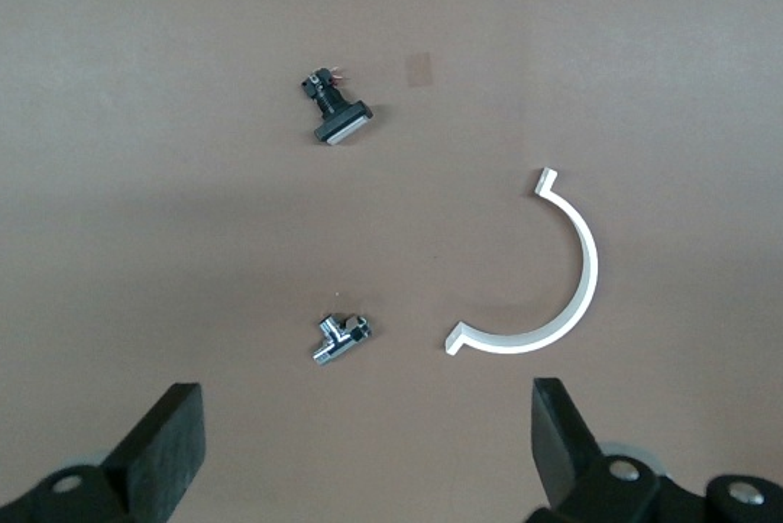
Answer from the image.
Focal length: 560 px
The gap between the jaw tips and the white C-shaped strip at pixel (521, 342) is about 38.9 centimeters.
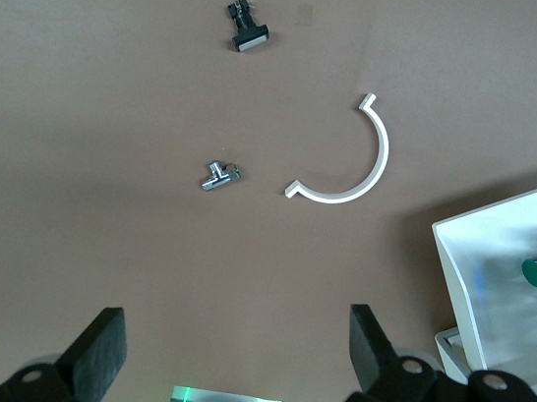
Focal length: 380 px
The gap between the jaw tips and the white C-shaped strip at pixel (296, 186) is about 41.6 centimeters.
